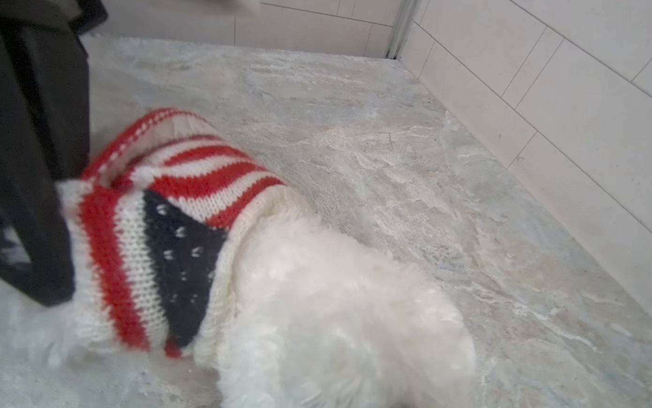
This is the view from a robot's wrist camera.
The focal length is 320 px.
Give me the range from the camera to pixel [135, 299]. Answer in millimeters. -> 114 mm
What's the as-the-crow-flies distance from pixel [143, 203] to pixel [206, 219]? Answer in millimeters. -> 21 mm
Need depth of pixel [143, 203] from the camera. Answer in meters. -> 0.120 m
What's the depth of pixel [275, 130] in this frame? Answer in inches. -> 18.4 in
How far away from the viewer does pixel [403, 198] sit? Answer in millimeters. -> 439 mm
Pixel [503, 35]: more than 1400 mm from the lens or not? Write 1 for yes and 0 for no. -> 0
